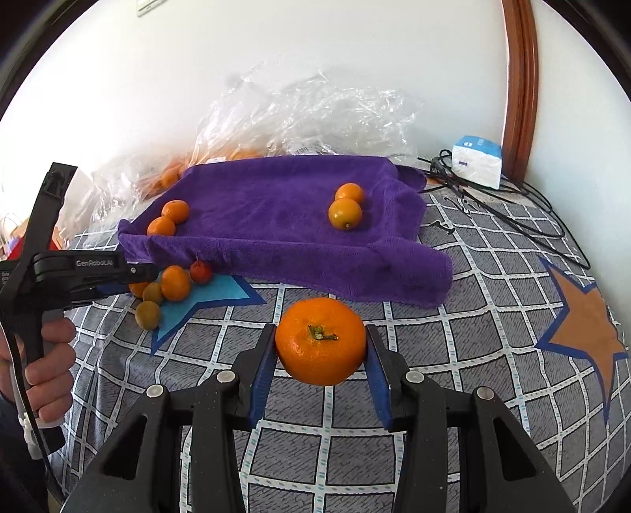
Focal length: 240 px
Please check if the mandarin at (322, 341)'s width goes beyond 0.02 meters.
yes

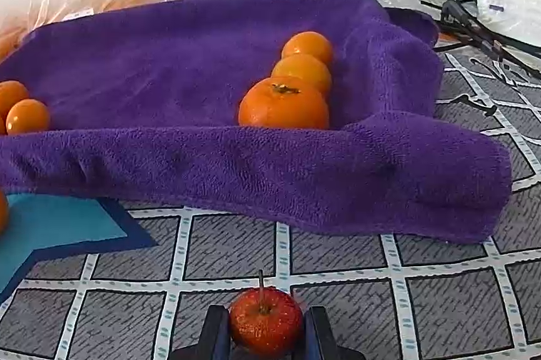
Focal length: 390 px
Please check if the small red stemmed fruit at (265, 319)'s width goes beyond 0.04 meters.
no

